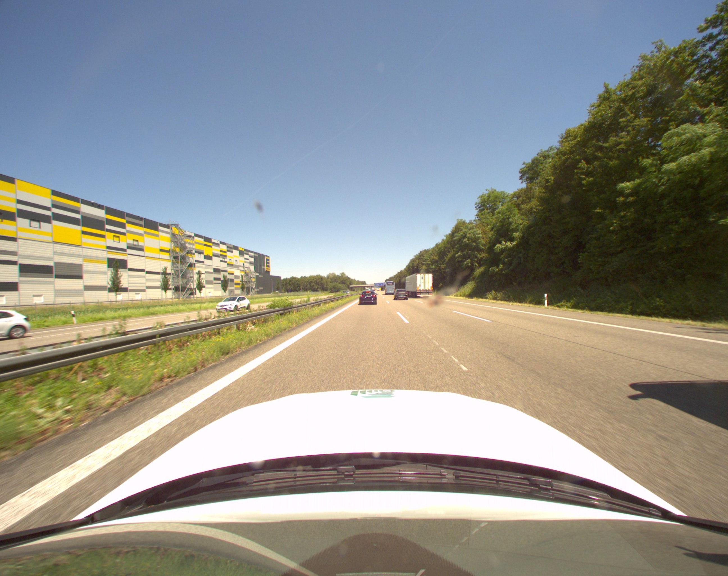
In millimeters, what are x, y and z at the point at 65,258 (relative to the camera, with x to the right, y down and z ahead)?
(-76279, -6995, 68402)

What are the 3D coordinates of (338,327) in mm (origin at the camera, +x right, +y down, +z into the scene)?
(-1255, 1685, 11340)

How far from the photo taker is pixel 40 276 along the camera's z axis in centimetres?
6317

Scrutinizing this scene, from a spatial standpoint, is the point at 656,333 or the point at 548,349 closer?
the point at 548,349

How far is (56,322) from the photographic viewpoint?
47.7ft

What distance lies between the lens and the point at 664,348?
6.53m

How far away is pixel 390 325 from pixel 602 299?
51.7ft

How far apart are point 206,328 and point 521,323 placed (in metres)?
11.9

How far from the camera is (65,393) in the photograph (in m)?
3.78

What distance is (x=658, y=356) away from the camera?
576cm

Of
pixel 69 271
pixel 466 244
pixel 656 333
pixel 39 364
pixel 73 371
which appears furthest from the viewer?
pixel 69 271

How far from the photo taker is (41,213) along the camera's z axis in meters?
63.8

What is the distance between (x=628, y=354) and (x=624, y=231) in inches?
664

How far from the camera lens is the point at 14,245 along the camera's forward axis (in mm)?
58786

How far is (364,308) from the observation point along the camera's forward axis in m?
23.0

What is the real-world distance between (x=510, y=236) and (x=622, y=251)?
16.5 metres

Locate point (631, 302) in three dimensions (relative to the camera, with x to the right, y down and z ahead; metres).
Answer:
(14.87, 0.88, 15.44)

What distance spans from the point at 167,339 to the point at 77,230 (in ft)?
322

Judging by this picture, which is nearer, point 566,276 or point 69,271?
point 566,276

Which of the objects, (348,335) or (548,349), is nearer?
(548,349)

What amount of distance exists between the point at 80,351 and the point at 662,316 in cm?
2064

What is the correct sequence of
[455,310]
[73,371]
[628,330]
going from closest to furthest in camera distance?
[73,371] < [628,330] < [455,310]

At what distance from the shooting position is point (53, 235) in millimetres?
66182
